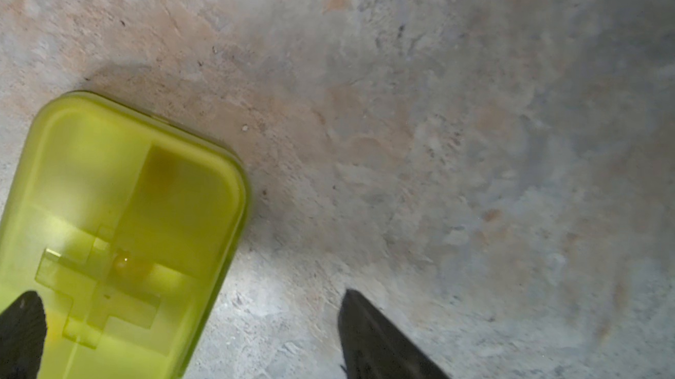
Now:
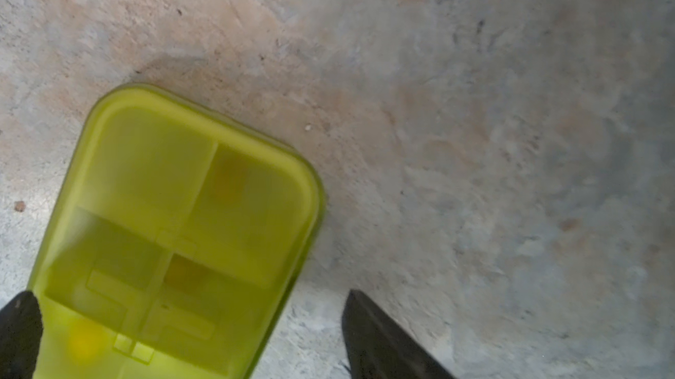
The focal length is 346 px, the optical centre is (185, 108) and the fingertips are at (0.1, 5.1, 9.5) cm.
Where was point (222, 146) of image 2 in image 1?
[154, 148]
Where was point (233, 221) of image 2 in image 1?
[170, 216]
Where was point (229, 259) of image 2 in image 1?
[168, 251]
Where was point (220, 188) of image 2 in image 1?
[154, 186]
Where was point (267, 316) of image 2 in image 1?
[203, 301]
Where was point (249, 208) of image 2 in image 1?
[184, 204]
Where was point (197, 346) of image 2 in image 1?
[140, 330]
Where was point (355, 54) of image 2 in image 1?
[286, 59]
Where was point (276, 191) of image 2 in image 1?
[208, 188]
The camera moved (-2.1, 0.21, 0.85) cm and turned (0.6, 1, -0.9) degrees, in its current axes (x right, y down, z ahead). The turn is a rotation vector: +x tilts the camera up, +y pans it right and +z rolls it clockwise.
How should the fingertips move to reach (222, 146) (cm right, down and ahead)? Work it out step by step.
Same point in image 1: (154, 148)
Lens distortion: small
With the camera's turn undone = (154, 148) rotated by (-0.6, -1, 0.9) degrees = (147, 151)
Parallax in x = 147 - 222 = -75 px
Pixels from centre = 147 - 185 = -38 px
Depth = (focal length * move right - pixels from centre * move ahead) / parallax = (346 * (-2.1) - (-38) * 0.85) / (-75) = (-726.6 - (-32.3)) / (-75) = -694.3 / (-75) = 9.3 cm
Right of the camera = (x - centre x) * depth / focal length = (222 - 185) * 9.3 / 346 = 1.0 cm
Down from the camera = (y - centre y) * depth / focal length = (146 - 108) * 9.3 / 346 = 1.0 cm
Offset = (right, down, depth) - fingertips = (1.0, 1.0, 9.3) - (0.1, 5.1, 9.5) = (0.9, -4.1, -0.2) cm
Between the fingers? no
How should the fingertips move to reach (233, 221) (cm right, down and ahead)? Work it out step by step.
Same point in image 1: (170, 216)
Lens distortion: small
With the camera's turn undone = (170, 216) rotated by (-0.6, -1, 0.9) degrees = (162, 220)
Parallax in x = 162 - 233 = -71 px
Pixels from centre = 162 - 185 = -23 px
Depth = (focal length * move right - pixels from centre * move ahead) / parallax = (346 * (-2.1) - (-23) * 0.85) / (-71) = (-726.6 - (-19.55)) / (-71) = -707.05 / (-71) = 10.0 cm
Right of the camera ~ 1.4 cm
Down from the camera ~ 3.0 cm
Offset = (right, down, depth) - fingertips = (1.4, 3.0, 10.0) - (0.1, 5.1, 9.5) = (1.3, -2.1, 0.5) cm
Between the fingers? maybe
